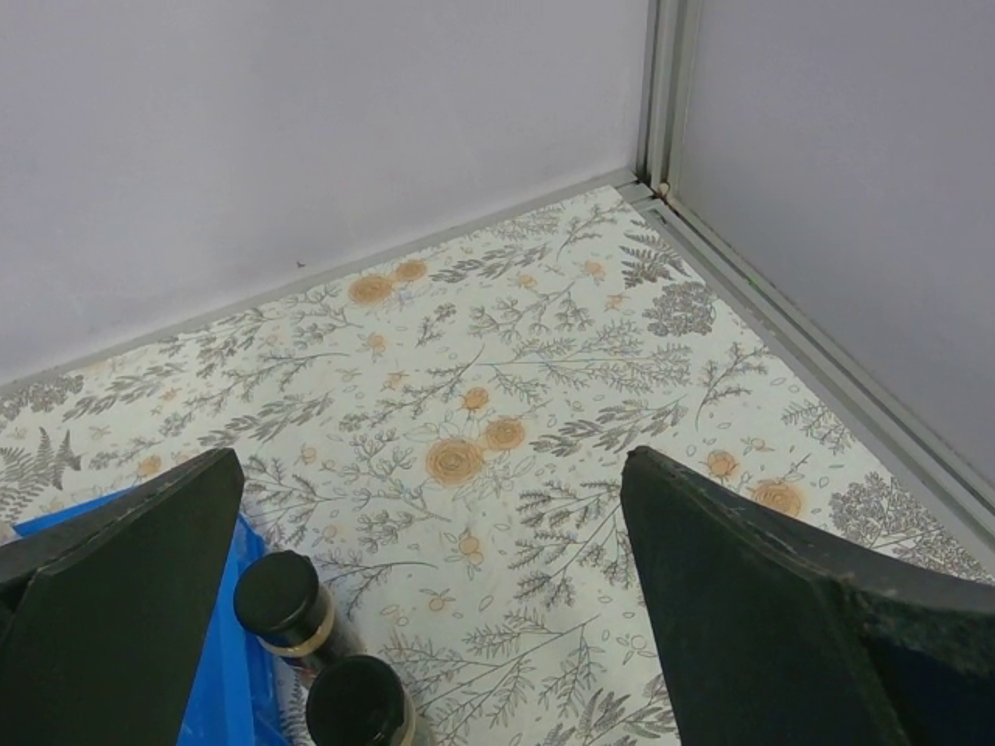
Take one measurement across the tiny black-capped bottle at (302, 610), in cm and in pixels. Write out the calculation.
Actual size ~ 3.7 cm
Edges: (259, 638), (329, 593)
Apparent size = sqrt((329 - 259)**2 + (638 - 593)**2) = 83 px
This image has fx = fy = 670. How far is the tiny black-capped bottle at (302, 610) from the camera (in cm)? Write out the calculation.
Distance from the camera = focal length * actual size / apparent size = 670 * 3.7 / 83 = 29.9 cm
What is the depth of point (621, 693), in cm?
35.5
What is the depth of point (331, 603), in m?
0.333
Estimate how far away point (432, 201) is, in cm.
64.2
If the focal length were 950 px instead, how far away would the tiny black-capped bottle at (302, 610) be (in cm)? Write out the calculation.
Distance from the camera = focal length * actual size / apparent size = 950 * 3.7 / 83 = 42.3 cm
